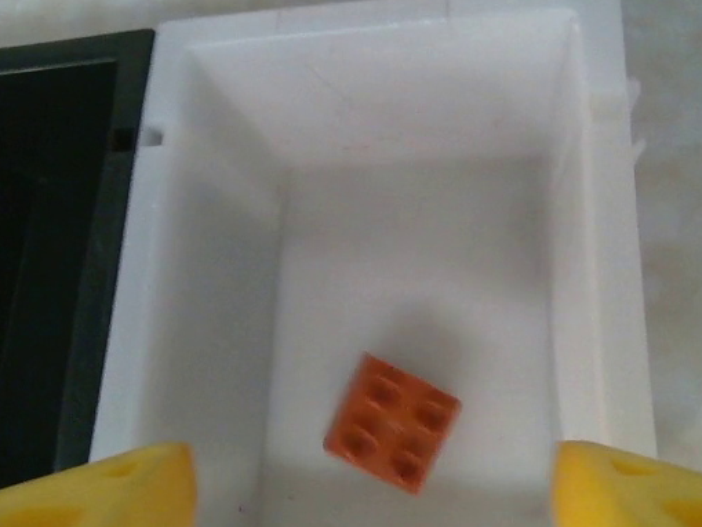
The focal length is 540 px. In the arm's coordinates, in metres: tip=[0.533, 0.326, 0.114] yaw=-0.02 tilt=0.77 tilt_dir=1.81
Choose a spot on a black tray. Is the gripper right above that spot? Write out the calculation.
Black tray: at (13, 260)
Where the gripper would land: (431, 450)
Error right in the picture ≈ -0.178 m
Error up in the picture ≈ 0.075 m
Picture right, in the arm's axes = (cos(yaw), sin(yaw)) = (cos(-0.02), sin(-0.02)) = (1.000, -0.020)
Picture up, in the arm's axes = (-sin(yaw), cos(yaw)) = (0.020, 1.000)
Move = error right · picture right + error up · picture up = -0.178 · (1.000, -0.020) + 0.075 · (0.020, 1.000) = (-0.176, 0.079) m
Goal = tip + move = (0.533, 0.326) + (-0.176, 0.079) = (0.357, 0.405) m
Length of the move = √((-0.176)² + 0.079²) = 0.193 m
Lined up (within 0.02 m)? 0.193 ≥ 0.02, so no
